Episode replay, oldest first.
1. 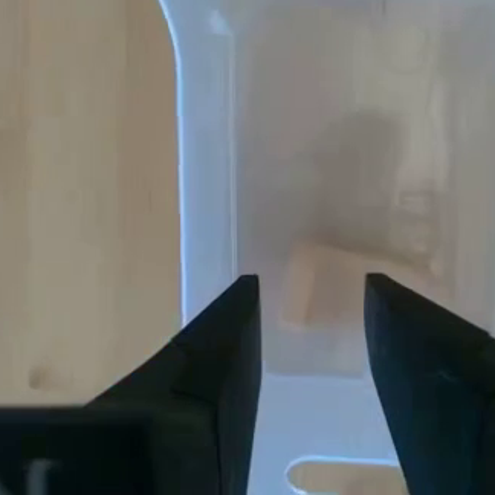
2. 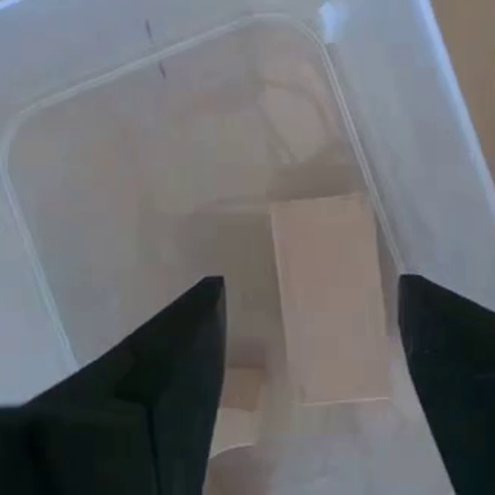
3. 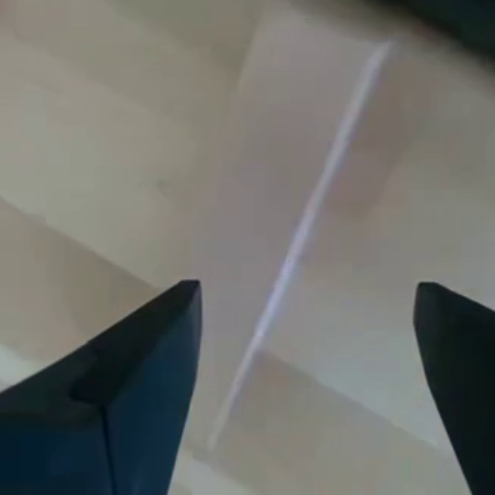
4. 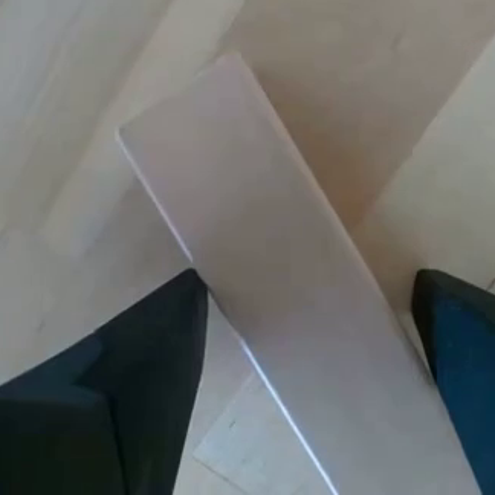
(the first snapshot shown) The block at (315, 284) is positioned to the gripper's right.
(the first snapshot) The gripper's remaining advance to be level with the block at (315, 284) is 10 cm.
